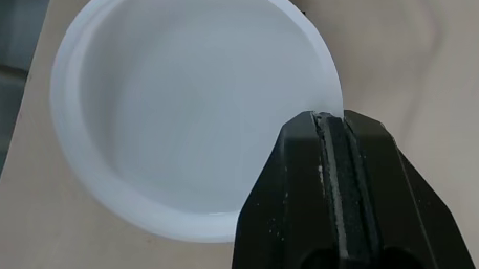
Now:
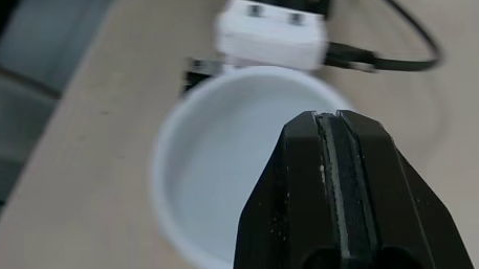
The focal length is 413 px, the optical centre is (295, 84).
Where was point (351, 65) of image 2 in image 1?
out of view
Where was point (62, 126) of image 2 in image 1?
[37, 101]
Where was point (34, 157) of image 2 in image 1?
[17, 137]
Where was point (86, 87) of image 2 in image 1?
[53, 58]
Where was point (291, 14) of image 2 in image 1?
out of view
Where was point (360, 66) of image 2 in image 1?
out of view
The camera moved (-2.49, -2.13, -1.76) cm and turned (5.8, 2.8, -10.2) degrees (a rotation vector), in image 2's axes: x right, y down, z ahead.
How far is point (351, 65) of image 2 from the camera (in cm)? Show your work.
Match in image 1: out of view, so can't triangulate
Estimated depth ≈ 20.8 cm
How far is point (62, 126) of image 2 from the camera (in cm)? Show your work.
Match in image 1: (37, 101)
Lens distortion: small
Without the rotation = (37, 101) rotated by (-5.8, -2.8, 10.2) degrees = (4, 94)
Disparity in x = 4 - 62 = -58 px
Pixels from centre = 4 - 295 = -291 px
Depth = (focal length * move right - pixels from centre * move ahead) / disparity = (413 * (-2.49) - (-291) * (-1.76)) / (-58) = (-1028.37 - 512.16) / (-58) = -1540.53 / (-58) = 26.6 cm
